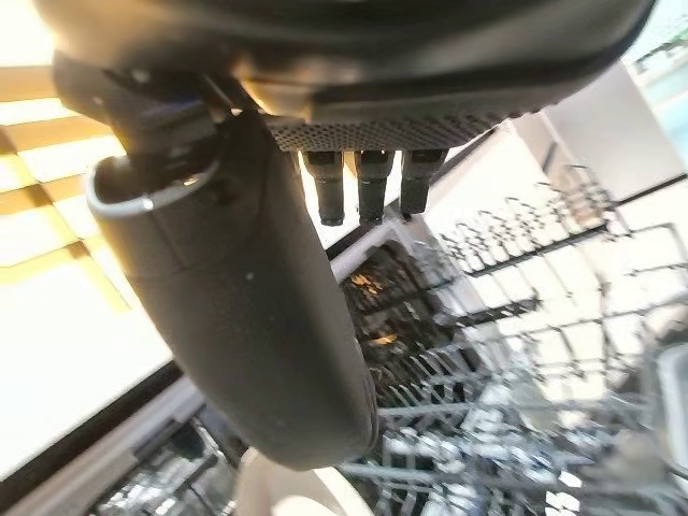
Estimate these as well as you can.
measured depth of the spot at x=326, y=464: 9.7 centimetres
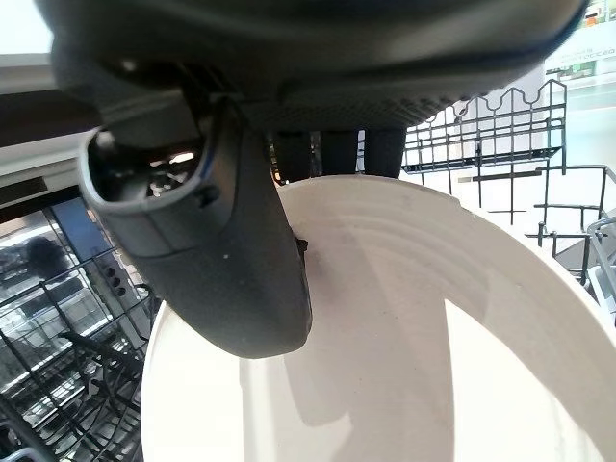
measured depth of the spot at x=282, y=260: 7.8 centimetres
